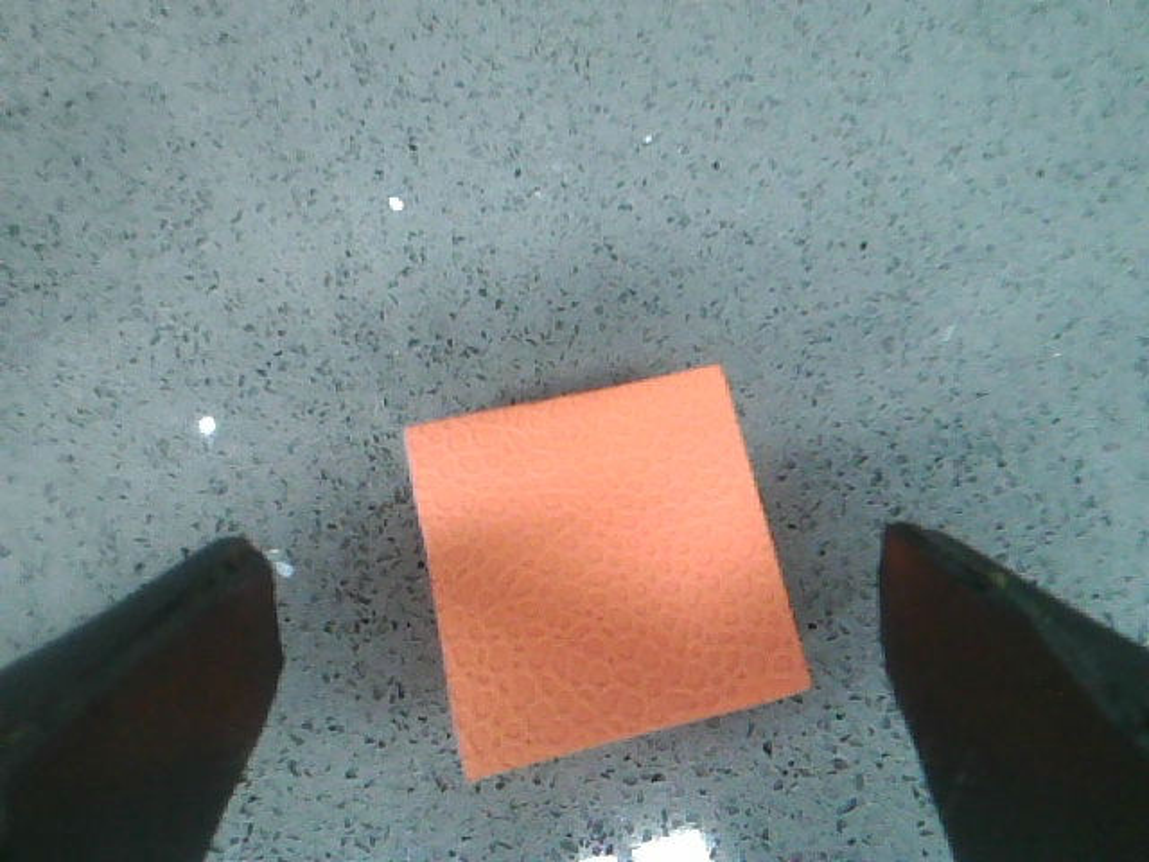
narrower than 2cm, the orange cube at (613, 606)? Answer yes or no.
=> no
Work out how far the orange cube at (613, 606) is from the camera's viewpoint. Answer in centimetres.
=> 14.8cm
